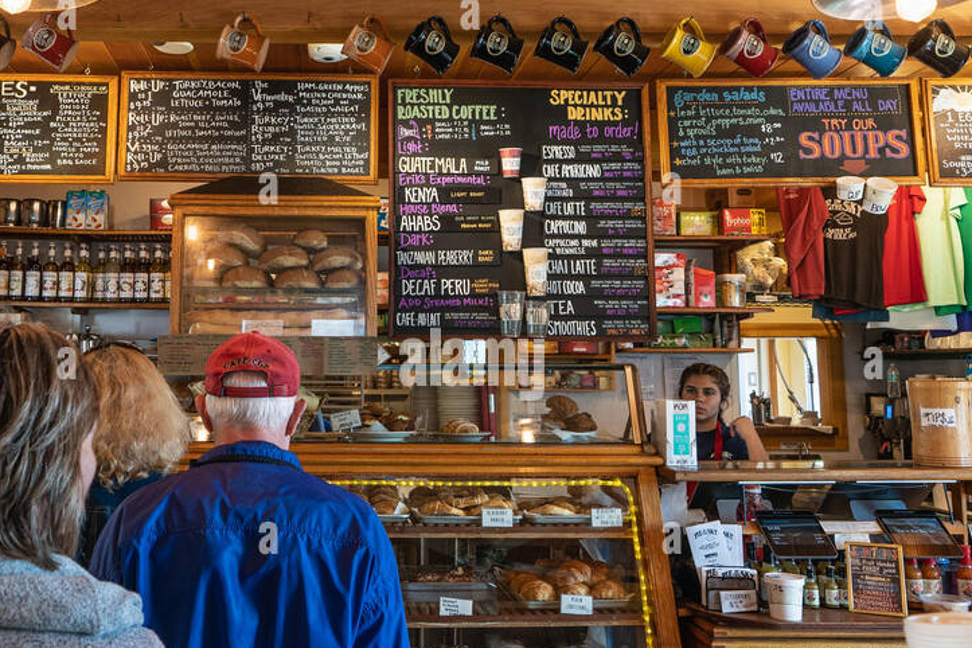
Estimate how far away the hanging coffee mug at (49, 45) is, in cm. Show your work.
Edges: (30, 24), (75, 55)
Physical size ≈ 22.2 cm
Apparent size = √((75 − 30)² + (55 − 24)²) = 55 px
Focal length ≈ 790 px
Distance = focal length × physical size / apparent size = 790 × 22.2 / 55 = 318.9 cm
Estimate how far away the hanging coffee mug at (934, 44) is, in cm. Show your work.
Edges: (919, 29), (958, 71)
Physical size ≈ 23.5 cm
Apparent size = √((958 − 919)² + (71 − 29)²) = 57 px
Distance = focal length × physical size / apparent size = 790 × 23.5 / 57 = 325.7 cm
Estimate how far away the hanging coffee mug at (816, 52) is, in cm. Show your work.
Edges: (793, 31), (838, 66)
Physical size ≈ 23.1 cm
Apparent size = √((838 − 793)² + (66 − 31)²) = 57 px
Distance = focal length × physical size / apparent size = 790 × 23.1 / 57 = 320.2 cm
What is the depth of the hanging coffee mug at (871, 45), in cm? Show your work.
Edges: (854, 31), (903, 60)
Physical size ≈ 23.6 cm
Apparent size = √((903 − 854)² + (60 − 31)²) = 57 px
Distance = focal length × physical size / apparent size = 790 × 23.6 / 57 = 327.1 cm
